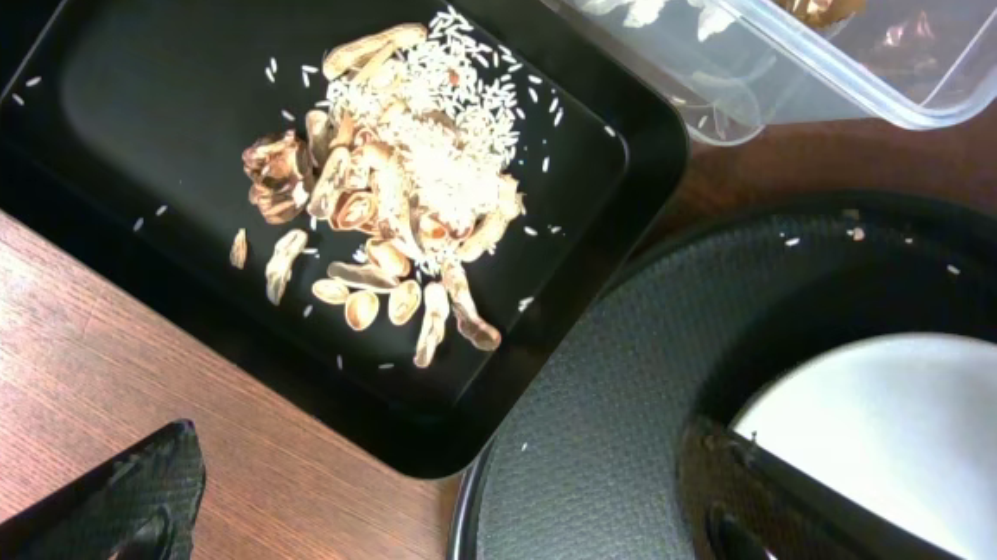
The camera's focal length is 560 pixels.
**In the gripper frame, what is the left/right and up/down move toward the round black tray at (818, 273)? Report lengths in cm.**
Aligning the claw with the round black tray at (818, 273) in the tool frame takes 18.3 cm right and 5.8 cm down.

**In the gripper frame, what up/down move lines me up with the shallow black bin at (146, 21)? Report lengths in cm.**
In the gripper frame, the vertical correction needed to align with the shallow black bin at (146, 21) is 5.4 cm up.

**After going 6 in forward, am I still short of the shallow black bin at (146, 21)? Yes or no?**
Yes

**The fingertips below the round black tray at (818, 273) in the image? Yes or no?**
Yes.

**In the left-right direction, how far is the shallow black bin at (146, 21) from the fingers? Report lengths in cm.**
The left/right displacement of the shallow black bin at (146, 21) relative to the tool tip is 13.4 cm left.

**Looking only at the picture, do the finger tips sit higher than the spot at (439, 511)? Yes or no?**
Yes.

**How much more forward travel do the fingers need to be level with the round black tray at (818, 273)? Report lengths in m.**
The approach depth from the fingertips to the round black tray at (818, 273) is about 0.169 m.

